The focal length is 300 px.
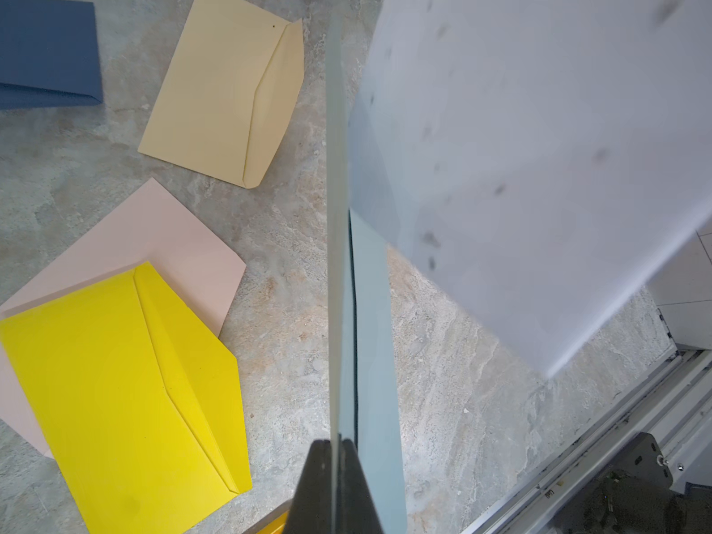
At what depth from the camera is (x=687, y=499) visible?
0.350 meters

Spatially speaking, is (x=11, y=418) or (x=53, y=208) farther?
(x=53, y=208)

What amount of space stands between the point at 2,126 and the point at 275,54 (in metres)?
0.274

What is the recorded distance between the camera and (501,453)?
0.363m

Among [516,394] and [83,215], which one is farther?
[516,394]

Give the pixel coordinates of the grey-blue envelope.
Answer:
(373,352)

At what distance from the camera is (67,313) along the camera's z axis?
239mm

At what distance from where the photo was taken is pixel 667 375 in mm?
487

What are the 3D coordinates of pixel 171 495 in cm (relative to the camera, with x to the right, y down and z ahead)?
(-16.1, 18.6, 24.1)

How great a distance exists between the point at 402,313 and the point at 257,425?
19.0 centimetres

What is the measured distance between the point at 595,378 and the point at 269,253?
18.64 inches

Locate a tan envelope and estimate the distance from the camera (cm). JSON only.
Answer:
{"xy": [221, 91], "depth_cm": 33.0}

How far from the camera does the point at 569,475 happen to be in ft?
1.265

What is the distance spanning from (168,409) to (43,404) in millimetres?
94

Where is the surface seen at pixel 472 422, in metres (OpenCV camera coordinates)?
(0.136, 0.173, 0.357)

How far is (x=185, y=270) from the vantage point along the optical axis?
0.927 ft

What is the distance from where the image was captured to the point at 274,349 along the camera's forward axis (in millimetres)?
296

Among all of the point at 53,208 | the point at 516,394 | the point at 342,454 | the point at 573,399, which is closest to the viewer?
the point at 342,454

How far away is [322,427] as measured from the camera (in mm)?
297
